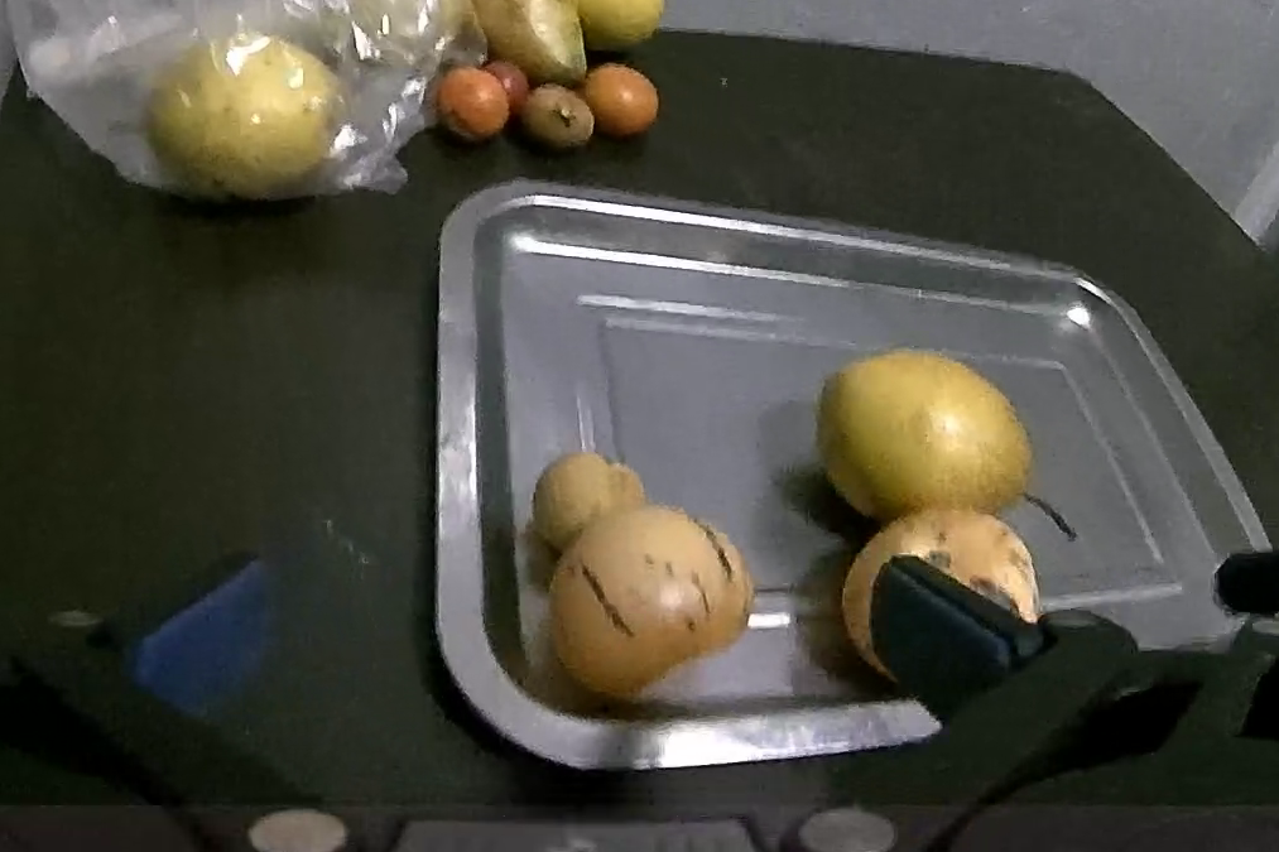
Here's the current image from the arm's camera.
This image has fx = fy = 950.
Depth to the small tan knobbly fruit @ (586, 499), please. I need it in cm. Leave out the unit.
23.0

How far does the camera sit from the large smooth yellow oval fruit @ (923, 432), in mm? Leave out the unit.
243

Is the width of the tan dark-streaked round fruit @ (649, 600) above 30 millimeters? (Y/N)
Y

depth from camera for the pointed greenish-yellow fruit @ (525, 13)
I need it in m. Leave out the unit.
0.383

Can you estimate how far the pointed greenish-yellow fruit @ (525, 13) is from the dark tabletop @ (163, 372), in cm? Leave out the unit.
21.6

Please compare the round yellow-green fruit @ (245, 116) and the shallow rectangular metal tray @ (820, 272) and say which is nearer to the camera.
round yellow-green fruit

